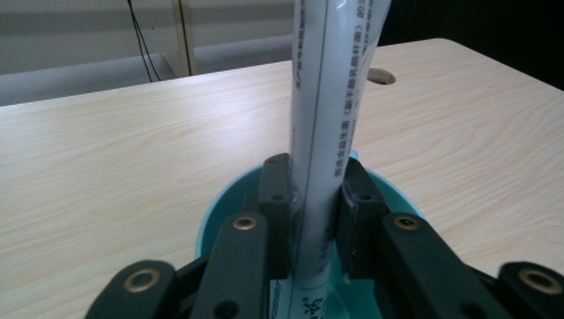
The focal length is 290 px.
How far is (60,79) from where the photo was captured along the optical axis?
1504mm

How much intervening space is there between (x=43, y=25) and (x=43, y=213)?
1233 mm

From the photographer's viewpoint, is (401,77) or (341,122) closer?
(341,122)

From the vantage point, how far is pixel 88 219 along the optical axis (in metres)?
0.210

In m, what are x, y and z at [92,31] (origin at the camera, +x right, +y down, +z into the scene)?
(-0.764, -0.518, 1.152)

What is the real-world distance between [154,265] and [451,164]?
0.302 m

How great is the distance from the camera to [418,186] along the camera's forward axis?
0.263m

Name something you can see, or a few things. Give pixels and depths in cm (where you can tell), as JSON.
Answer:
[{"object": "mug", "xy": [220, 219]}, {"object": "tube", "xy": [333, 105], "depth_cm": 7.4}]

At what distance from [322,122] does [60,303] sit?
0.640ft

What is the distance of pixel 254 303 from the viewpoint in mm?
49

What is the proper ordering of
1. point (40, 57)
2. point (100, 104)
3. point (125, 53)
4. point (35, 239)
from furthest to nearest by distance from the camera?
point (125, 53), point (40, 57), point (100, 104), point (35, 239)

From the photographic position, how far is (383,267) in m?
0.074

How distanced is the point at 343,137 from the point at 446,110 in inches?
13.58

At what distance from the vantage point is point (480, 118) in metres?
0.355

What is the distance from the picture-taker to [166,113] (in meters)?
0.310

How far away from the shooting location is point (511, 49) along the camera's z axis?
0.678 m

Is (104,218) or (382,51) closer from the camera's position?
(104,218)

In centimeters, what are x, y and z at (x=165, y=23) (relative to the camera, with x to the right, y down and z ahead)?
(-52.1, -61.0, 128.2)
